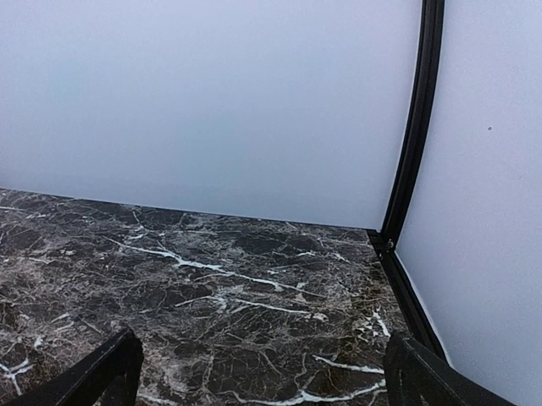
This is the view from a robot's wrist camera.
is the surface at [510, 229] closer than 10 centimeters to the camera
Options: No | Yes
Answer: No
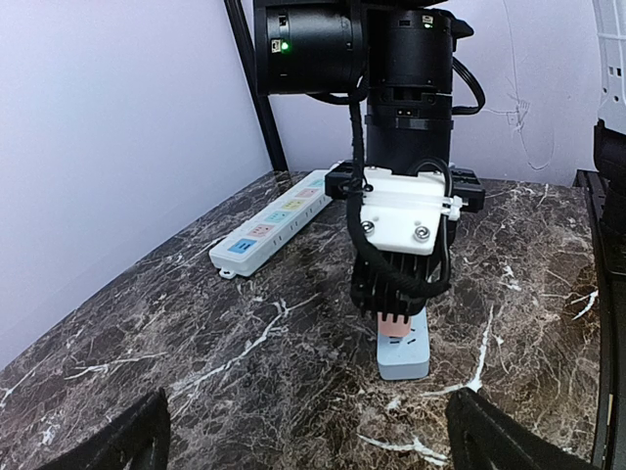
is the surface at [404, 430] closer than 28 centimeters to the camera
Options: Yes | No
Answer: Yes
